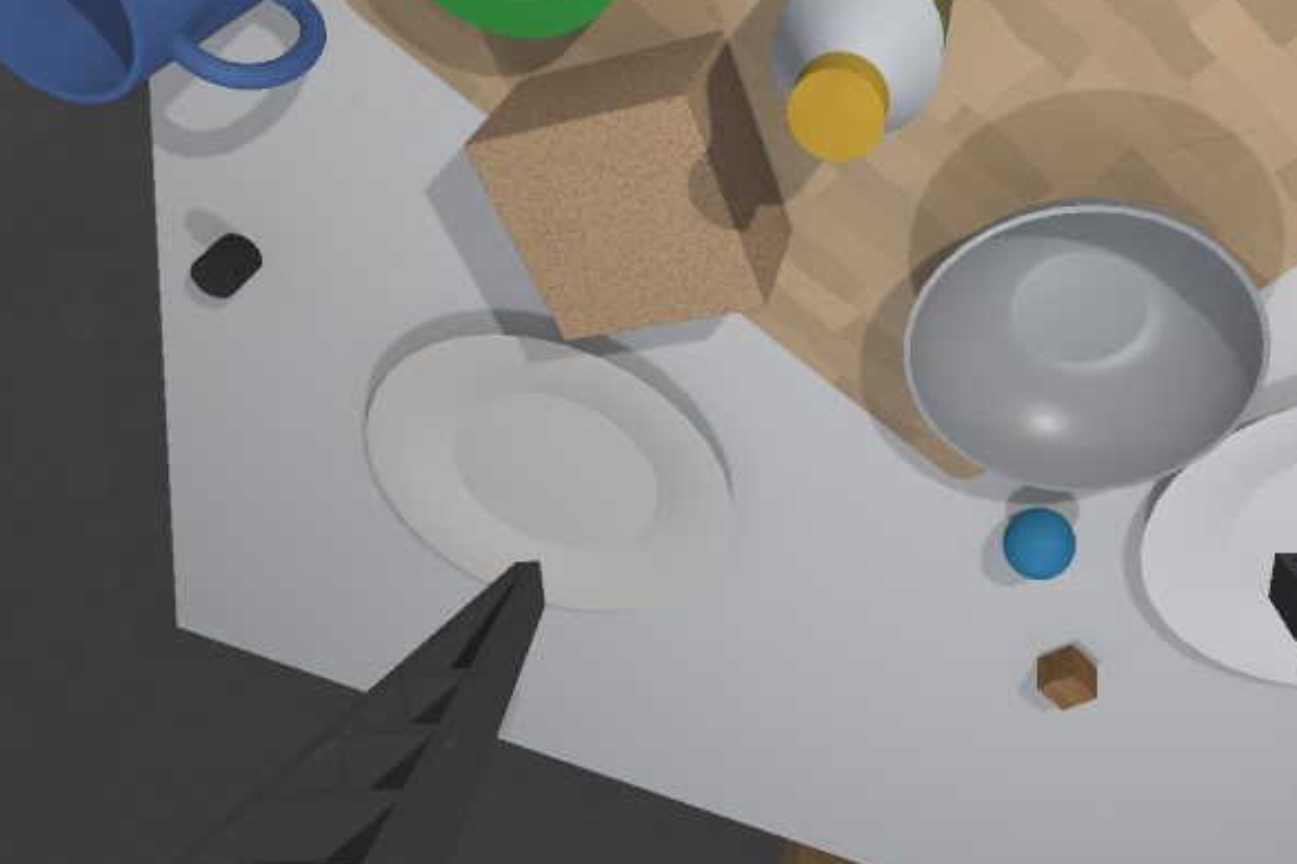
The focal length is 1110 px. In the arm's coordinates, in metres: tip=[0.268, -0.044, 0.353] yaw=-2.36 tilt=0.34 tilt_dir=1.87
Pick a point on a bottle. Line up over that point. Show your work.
Bottle: pixel (867, 21)
Spot straight below the gripper: above the image
Offset right in the image ~ -0.035 m
Offset up in the image ~ -0.021 m
Image right, in the arm's axes = (cos(yaw), sin(yaw)) = (cos(-2.36), sin(-2.36)) = (-0.710, -0.704)
Image up, in the arm's axes = (-sin(yaw), cos(yaw)) = (0.704, -0.710)
Move = offset right * image right + offset up * image up = -0.035 * (-0.710, -0.704) + (-0.021) * (0.704, -0.710) = (0.010, 0.040) m
New position = tip + move = (0.268, -0.044) + (0.010, 0.040) = (0.278, -0.004) m
Distance to move = sqrt(0.010**2 + 0.040**2) = 0.041 m
Lined up before moving (within 0.02 m)? 0.041 >= 0.02, so no
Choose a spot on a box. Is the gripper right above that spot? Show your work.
Box: pixel (636, 189)
Spot straight below the gripper: above the image
Offset right in the image ~ -0.135 m
Offset up in the image ~ -0.112 m
Image right, in the arm's axes = (cos(yaw), sin(yaw)) = (cos(-2.36), sin(-2.36)) = (-0.710, -0.704)
Image up, in the arm's axes = (-sin(yaw), cos(yaw)) = (0.704, -0.710)
Move = offset right * image right + offset up * image up = -0.135 * (-0.710, -0.704) + (-0.112) * (0.704, -0.710) = (0.017, 0.175) m
New position = tip + move = (0.268, -0.044) + (0.017, 0.175) = (0.285, 0.131) m
Distance to move = sqrt(0.017**2 + 0.175**2) = 0.176 m
Lined up (within 0.02 m)? 0.176 >= 0.02, so no
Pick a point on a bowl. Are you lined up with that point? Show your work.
Bowl: pixel (1087, 345)
Spot straight below the gripper: above the image
Offset right in the image ~ 0.061 m
Offset up in the image ~ -0.218 m
Image right, in the arm's axes = (cos(yaw), sin(yaw)) = (cos(-2.36), sin(-2.36)) = (-0.710, -0.704)
Image up, in the arm's axes = (-sin(yaw), cos(yaw)) = (0.704, -0.710)
Move = offset right * image right + offset up * image up = 0.061 * (-0.710, -0.704) + (-0.218) * (0.704, -0.710) = (-0.197, 0.112) m
New position = tip + move = (0.268, -0.044) + (-0.197, 0.112) = (0.071, 0.068) m
Distance to move = sqrt((-0.197)**2 + 0.112**2) = 0.227 m
Lined up (within 0.02 m)? 0.227 >= 0.02, so no
